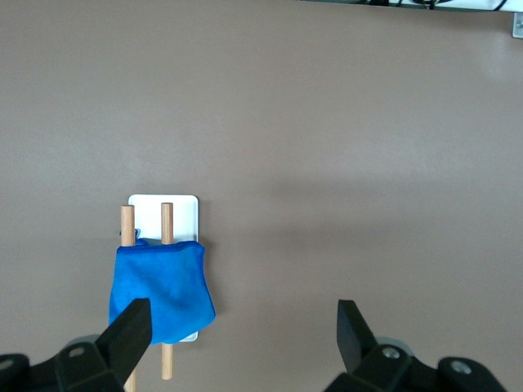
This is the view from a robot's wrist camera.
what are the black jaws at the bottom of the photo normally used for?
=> they're used for gripping and picking up objects.
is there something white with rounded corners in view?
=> yes, there's a white piece with rounded corners.
Given the wrist camera frame, should the end effector be moved up or down to point directly at the rods at 167,216?
=> Up.
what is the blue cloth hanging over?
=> it's draped over the wooden rods.
Relative to the gripper, how far over to the left or right is the rods at 167,216, in mm?
=> Left 116 millimetres.
What forward distance along the gripper's pointing direction separates the fingertips from the rods at 167,216, in mm?
=> 253 millimetres.
